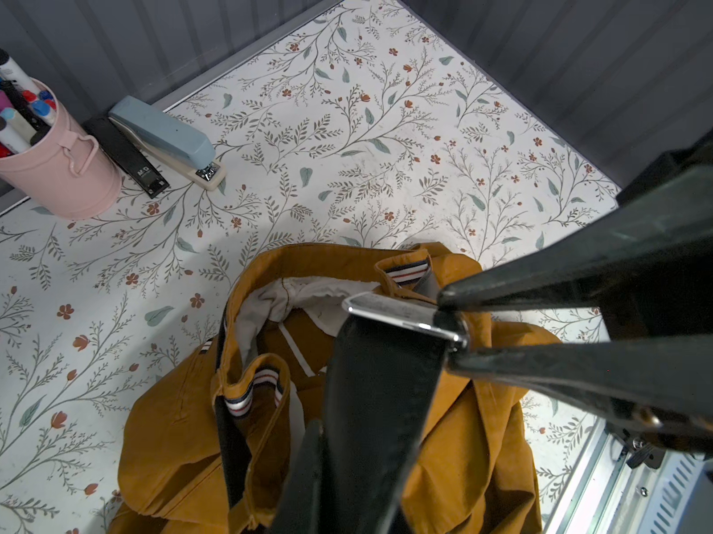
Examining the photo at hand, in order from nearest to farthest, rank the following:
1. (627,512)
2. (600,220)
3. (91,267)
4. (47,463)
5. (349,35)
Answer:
(600,220) → (47,463) → (91,267) → (627,512) → (349,35)

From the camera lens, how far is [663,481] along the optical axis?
0.405 m

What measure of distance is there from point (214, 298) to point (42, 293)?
19.0cm

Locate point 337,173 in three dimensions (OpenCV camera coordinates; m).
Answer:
(-0.030, -0.130, 0.447)

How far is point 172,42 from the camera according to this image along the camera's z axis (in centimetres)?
39.5

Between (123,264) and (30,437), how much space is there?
18.4cm

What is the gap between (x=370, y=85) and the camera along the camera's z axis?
20.01 inches

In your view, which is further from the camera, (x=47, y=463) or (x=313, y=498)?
(x=47, y=463)

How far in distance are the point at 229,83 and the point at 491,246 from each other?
0.465 metres

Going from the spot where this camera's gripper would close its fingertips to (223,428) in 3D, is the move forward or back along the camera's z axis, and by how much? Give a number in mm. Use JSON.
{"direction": "forward", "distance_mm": 116}

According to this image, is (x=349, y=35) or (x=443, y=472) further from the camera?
(x=349, y=35)

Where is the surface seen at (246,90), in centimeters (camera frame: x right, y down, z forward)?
(-17.4, -25.9, 45.9)

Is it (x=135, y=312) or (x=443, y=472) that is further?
(x=135, y=312)

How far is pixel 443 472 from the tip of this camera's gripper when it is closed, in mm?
270

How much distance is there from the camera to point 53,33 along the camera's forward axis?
0.976ft

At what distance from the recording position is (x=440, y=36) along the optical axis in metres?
0.577

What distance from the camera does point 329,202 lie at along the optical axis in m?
0.430

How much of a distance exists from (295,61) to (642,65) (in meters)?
0.534

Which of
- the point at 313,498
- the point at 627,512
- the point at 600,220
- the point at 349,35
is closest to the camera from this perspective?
the point at 313,498

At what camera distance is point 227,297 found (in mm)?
364

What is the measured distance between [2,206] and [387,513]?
53.5cm

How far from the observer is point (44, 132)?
0.269m

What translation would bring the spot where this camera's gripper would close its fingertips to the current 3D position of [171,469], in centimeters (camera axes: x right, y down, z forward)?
(-14.5, 10.3, 13.9)

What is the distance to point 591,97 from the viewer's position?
0.541 metres

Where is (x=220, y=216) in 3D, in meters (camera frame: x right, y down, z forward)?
(-0.184, -0.064, 0.393)

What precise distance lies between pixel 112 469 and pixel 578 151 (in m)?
0.796

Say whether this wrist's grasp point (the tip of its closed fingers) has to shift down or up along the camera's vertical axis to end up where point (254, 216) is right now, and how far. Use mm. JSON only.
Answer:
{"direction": "up", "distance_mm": 114}
